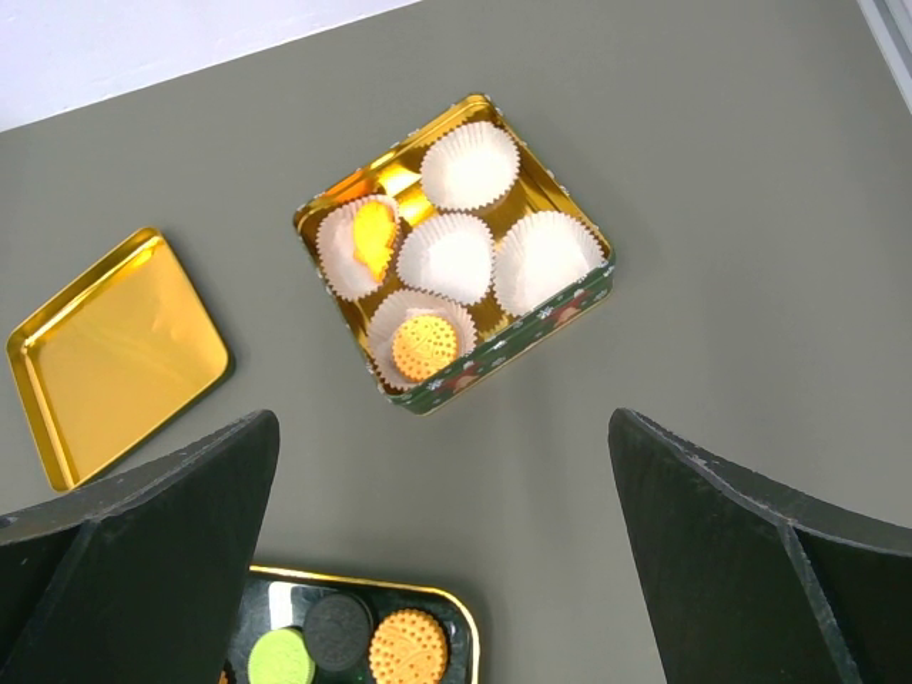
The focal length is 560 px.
For the orange flower cookie near (375, 228) to switch to the other side of the gripper, must it move right or left in the camera's view? Right
If the image is read out row by row starting from the top, is the orange round cookie near (409, 654) reached after the orange flower cookie near (375, 228)? Yes
